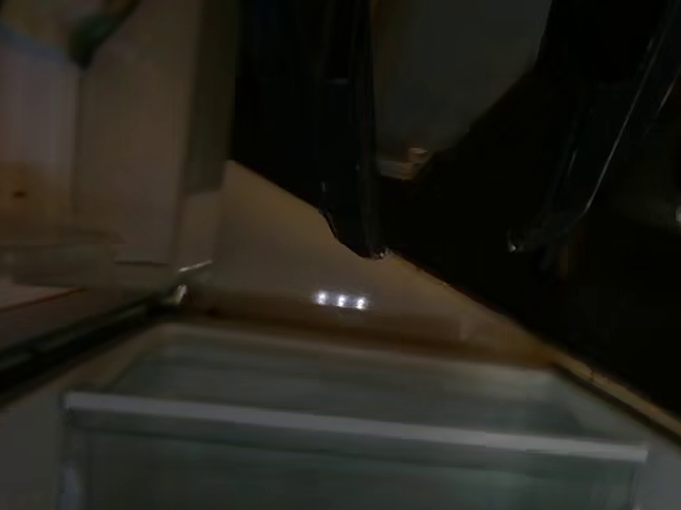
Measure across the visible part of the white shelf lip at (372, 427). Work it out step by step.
Actual span ≈ 41.7 cm
Edge pixels: (65, 399), (646, 453)
Span in pixels = √((646 − 65)² + (453 − 399)²) = 584 px
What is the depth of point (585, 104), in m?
0.070
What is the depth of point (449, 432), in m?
0.386
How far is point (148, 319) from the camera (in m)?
0.553
